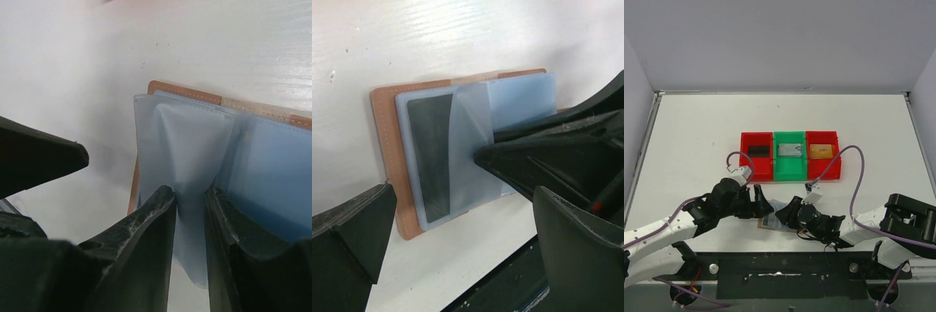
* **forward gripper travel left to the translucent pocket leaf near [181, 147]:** 2.2 centimetres.
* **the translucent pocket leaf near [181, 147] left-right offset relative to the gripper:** 0.4 centimetres left.
